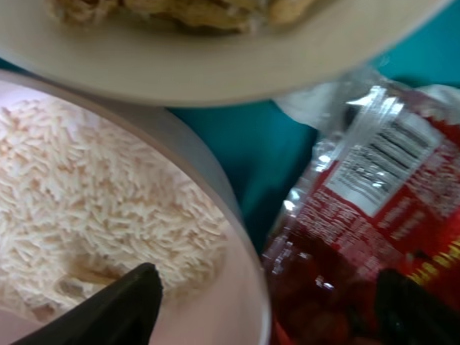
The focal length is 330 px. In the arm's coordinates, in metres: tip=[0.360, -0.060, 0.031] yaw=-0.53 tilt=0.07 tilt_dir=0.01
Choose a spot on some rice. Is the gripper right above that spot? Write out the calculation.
Rice: pixel (89, 209)
Where the gripper would land: (262, 228)
Gap right in the image: about -0.057 m
Gap up in the image: about 0.013 m
Image right, in the arm's axes = (cos(yaw), sin(yaw)) = (cos(-0.53), sin(-0.53)) = (0.863, -0.506)
Image up, in the arm's axes = (-sin(yaw), cos(yaw)) = (0.506, 0.863)
Move = gap right * image right + gap up * image up = -0.057 * (0.863, -0.506) + 0.013 * (0.506, 0.863) = (-0.043, 0.040) m
Target = tip + move = (0.360, -0.060) + (-0.043, 0.040) = (0.317, -0.020) m
Distance to move = sqrt((-0.043)^2 + 0.040^2) = 0.059 m
Lined up (within 0.02 m)? 0.059 >= 0.02, so no
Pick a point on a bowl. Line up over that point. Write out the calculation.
Bowl: pixel (226, 313)
Where the gripper would land: (262, 228)
Gap right in the image: about -0.013 m
Gap up in the image: about -0.023 m
Image right, in the arm's axes = (cos(yaw), sin(yaw)) = (cos(-0.53), sin(-0.53)) = (0.863, -0.506)
Image up, in the arm's axes = (-sin(yaw), cos(yaw)) = (0.506, 0.863)
Move = gap right * image right + gap up * image up = -0.013 * (0.863, -0.506) + (-0.023) * (0.506, 0.863) = (-0.023, -0.013) m
Target = tip + move = (0.360, -0.060) + (-0.023, -0.013) = (0.337, -0.073) m
Distance to move = sqrt((-0.023)^2 + (-0.013)^2) = 0.026 m
Lined up before the move (within 0.02 m)? 0.026 >= 0.02, so no
